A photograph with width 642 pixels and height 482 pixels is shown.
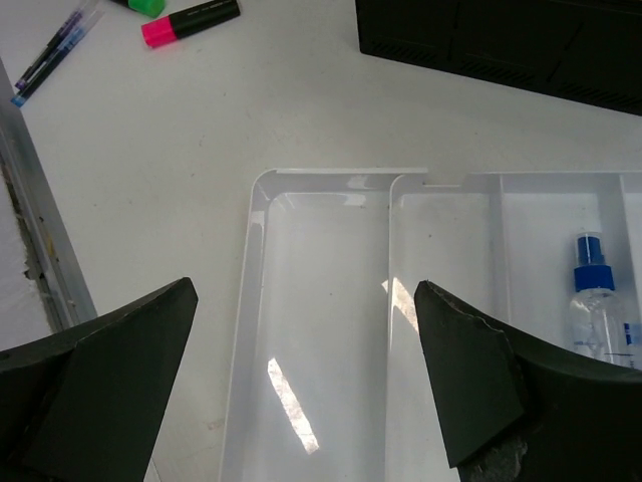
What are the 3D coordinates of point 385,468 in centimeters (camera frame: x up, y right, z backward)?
(-15.5, 4.5, -27.2)

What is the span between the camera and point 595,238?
0.886 ft

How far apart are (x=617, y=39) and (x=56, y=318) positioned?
497mm

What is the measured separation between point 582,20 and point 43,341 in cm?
34.0

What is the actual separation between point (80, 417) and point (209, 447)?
0.251 m

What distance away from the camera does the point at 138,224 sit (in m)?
0.364

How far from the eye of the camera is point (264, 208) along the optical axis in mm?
328

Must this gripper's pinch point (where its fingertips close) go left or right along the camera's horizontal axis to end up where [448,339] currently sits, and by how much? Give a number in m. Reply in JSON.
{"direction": "right", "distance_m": 0.044}

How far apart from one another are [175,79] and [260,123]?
11.4cm

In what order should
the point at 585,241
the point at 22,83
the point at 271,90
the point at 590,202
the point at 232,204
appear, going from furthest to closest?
1. the point at 22,83
2. the point at 271,90
3. the point at 232,204
4. the point at 590,202
5. the point at 585,241

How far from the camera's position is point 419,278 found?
0.304 m

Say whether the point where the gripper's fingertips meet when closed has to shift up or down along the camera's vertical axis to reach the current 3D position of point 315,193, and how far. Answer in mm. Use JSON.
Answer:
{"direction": "up", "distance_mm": 63}

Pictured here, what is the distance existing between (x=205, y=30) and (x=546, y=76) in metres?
0.335

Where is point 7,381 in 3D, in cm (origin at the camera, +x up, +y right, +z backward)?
(-2.1, -5.0, -6.2)

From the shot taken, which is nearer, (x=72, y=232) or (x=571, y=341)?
(x=571, y=341)

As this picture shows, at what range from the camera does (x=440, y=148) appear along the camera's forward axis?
334mm

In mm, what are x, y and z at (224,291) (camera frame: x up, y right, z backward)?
(-38, -82, -332)

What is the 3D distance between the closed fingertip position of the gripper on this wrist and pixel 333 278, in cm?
16.8

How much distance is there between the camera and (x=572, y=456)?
0.062 metres

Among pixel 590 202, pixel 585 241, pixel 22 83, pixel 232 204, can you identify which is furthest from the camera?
pixel 22 83

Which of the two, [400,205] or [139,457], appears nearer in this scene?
[139,457]

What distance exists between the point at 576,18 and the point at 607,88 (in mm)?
73

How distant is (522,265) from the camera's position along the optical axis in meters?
0.293

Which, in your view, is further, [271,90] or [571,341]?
[271,90]

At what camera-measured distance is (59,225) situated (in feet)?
1.247

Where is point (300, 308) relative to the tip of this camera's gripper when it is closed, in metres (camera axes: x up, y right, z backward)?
(-0.033, -0.010, -0.164)

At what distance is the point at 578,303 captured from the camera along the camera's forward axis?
271mm
